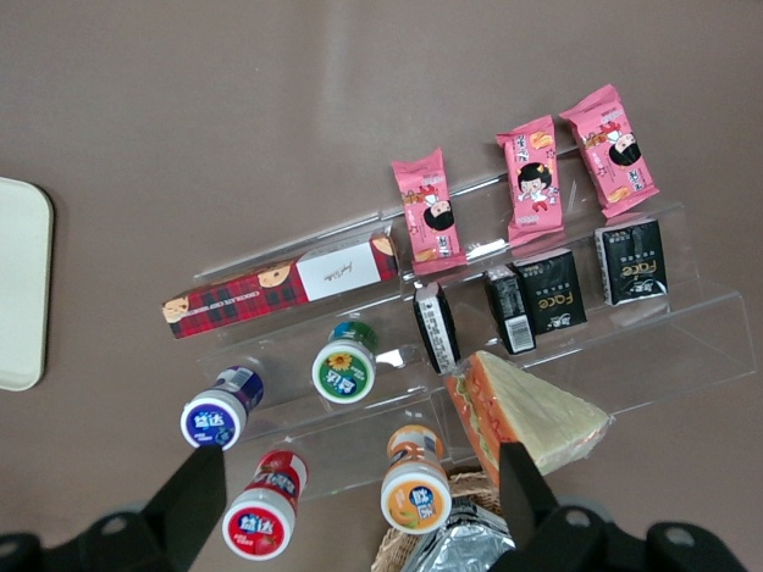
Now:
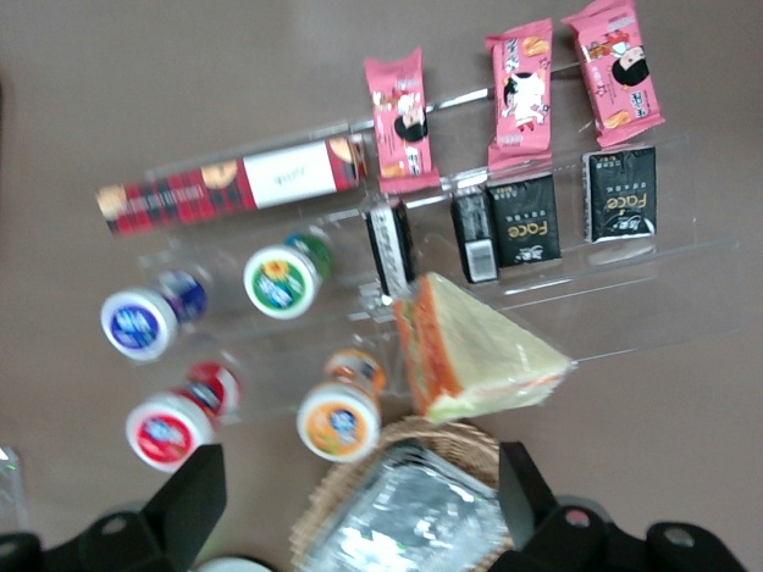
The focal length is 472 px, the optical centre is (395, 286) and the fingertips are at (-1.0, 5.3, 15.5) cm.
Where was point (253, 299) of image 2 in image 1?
[321, 391]
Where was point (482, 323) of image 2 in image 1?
[531, 392]
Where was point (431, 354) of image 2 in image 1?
[494, 428]
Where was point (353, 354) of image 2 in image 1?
[414, 429]
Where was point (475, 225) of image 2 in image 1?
[511, 303]
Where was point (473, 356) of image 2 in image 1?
[533, 426]
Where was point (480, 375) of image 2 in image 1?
[543, 443]
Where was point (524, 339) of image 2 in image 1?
[568, 401]
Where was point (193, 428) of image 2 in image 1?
[282, 519]
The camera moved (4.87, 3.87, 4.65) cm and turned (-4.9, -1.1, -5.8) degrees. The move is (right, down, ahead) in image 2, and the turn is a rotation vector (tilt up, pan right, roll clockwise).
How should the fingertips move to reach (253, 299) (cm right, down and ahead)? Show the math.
Match in image 1: (321, 391)
Lens distortion: small
Corrected for the turn = (321, 391) rotated by (4.9, 1.1, 5.8) degrees = (323, 342)
Shift in x = 323 − 253 = 70 px
Pixels from centre = 323 − 395 = -72 px
Depth = (focal length × move right − pixels from centre × move ahead) ÷ shift = (472 × 4.87 − (-72) × 4.65) ÷ 70 = (2298.64 − (-334.8)) ÷ 70 = 2633.44 ÷ 70 = 37.6 cm
Right of the camera = (x − centre x) × depth ÷ focal length = (253 − 395) × 37.6 ÷ 472 = -11.3 cm
Down from the camera = (y − centre y) × depth ÷ focal length = (299 − 286) × 37.6 ÷ 472 = 1.0 cm
From the fingertips = (right, down, depth) − fingertips = (-11.3, 1.0, 37.6) − (-1.0, 5.3, 15.5) = (-10.3, -4.3, 22.1) cm
Between the fingers? no
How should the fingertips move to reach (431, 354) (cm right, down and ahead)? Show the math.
Match in image 1: (494, 428)
Lens distortion: small
Corrected for the turn = (494, 428) rotated by (4.9, 1.1, 5.8) degrees = (489, 395)
Shift in x = 489 − 431 = 58 px
Pixels from centre = 489 − 395 = 94 px
Depth = (focal length × move right − pixels from centre × move ahead) ÷ shift = (472 × 4.87 − 94 × 4.65) ÷ 58 = (2298.64 − 437.1) ÷ 58 = 1861.54 ÷ 58 = 32.1 cm
Right of the camera = (x − centre x) × depth ÷ focal length = (431 − 395) × 32.1 ÷ 472 = 2.4 cm
Down from the camera = (y − centre y) × depth ÷ focal length = (354 − 286) × 32.1 ÷ 472 = 4.6 cm
From the fingertips = (right, down, depth) − fingertips = (2.4, 4.6, 32.1) − (-1.0, 5.3, 15.5) = (3.4, -0.7, 16.6) cm
Between the fingers? no
